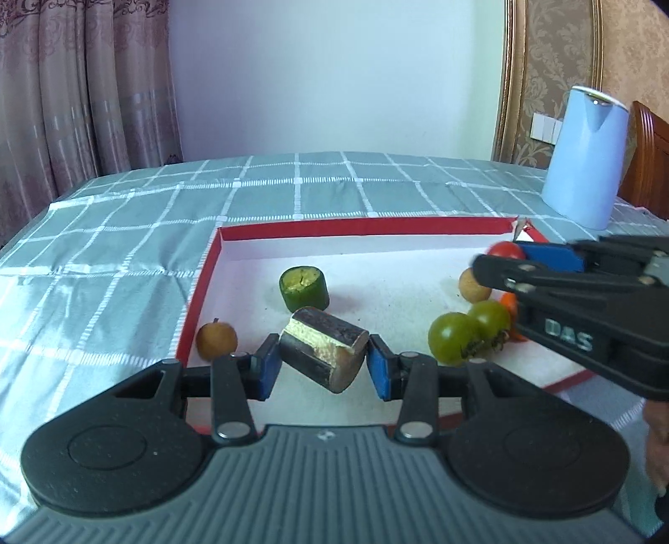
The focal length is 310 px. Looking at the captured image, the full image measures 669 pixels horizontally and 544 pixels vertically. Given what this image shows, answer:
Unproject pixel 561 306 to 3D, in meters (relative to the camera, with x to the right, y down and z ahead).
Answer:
(0.081, 0.014, 0.085)

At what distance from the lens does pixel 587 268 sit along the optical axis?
0.416ft

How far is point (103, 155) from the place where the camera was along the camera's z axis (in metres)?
0.761

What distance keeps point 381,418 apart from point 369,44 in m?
1.082

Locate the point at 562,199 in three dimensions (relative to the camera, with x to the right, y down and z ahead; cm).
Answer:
(40.3, -11.3, 41.2)

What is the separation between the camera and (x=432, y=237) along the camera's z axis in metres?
0.294

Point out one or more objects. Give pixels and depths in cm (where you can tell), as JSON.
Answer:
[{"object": "red-rimmed white tray", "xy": [293, 228], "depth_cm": 27.6}, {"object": "checked teal tablecloth", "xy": [126, 234], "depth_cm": 32.5}, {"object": "tan longan", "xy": [473, 286]}, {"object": "pale blue jug", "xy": [586, 159]}]

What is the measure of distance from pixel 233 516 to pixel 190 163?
62.5 centimetres

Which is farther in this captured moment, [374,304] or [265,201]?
[265,201]

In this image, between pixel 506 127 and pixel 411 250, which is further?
pixel 506 127

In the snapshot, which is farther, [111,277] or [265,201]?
[265,201]

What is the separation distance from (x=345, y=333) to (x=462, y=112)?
1072 mm

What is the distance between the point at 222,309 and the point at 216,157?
1.115 metres

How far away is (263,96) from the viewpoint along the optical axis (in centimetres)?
100.7

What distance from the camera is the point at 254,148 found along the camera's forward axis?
112.9cm

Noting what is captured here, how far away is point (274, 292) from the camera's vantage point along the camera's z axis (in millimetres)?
246

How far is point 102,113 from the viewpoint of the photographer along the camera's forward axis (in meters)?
0.690

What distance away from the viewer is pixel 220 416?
2.57 inches
